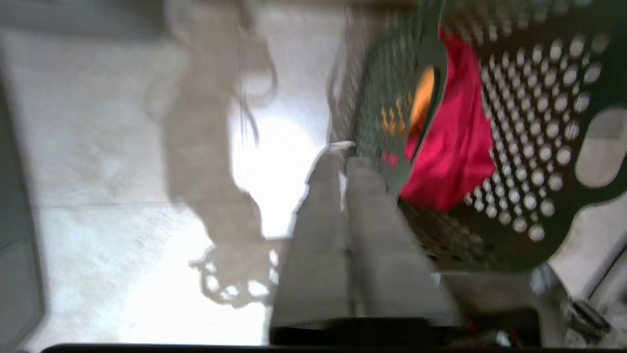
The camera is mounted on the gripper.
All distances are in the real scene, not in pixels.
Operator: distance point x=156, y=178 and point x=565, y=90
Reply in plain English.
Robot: Straight-line distance, point x=156, y=178 to point x=565, y=90: 718 mm.
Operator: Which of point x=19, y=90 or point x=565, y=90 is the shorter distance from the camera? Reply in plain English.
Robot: Of point x=565, y=90 and point x=19, y=90, the one nearer the lens is point x=565, y=90.
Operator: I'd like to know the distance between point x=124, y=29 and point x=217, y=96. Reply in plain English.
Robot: Measured in 3D, the distance from point x=124, y=29 to point x=217, y=96 is 191 mm.
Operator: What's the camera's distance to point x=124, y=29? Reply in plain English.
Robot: Point x=124, y=29 sits 558 mm from the camera.
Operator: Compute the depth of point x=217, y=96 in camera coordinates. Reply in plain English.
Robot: From the lens, point x=217, y=96 is about 612 mm away.
